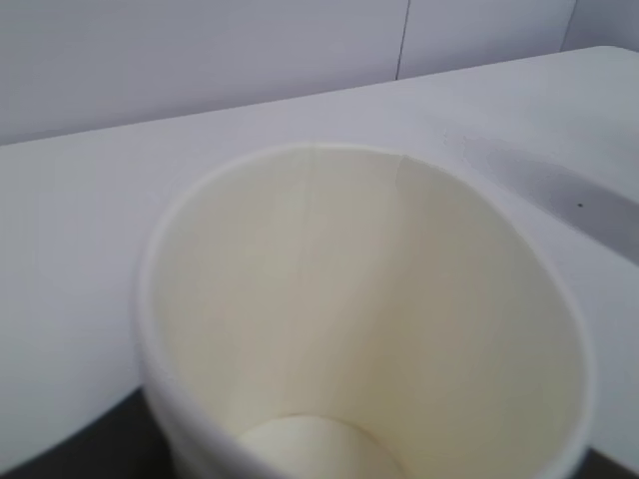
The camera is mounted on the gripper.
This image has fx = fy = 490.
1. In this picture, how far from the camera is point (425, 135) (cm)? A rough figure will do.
35 cm
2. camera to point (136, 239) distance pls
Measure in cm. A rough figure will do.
22 cm
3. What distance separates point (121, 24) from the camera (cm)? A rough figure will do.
30 cm
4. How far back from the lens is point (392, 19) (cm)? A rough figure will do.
43 cm
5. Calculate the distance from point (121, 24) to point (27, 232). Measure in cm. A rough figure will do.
15 cm
